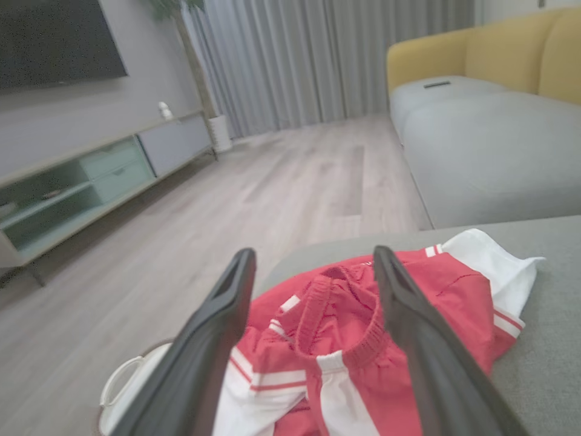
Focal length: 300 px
how far away is the surface at (2, 125) from the camera in this shot
Measure in m.
approx. 1.70 meters
How far is the surface at (265, 25) from where the picture was taken? Measure in m.
approx. 3.47 meters
Would the surface at (499, 290) be farther from the viewpoint than the surface at (117, 120)? Reply YES or NO.
NO
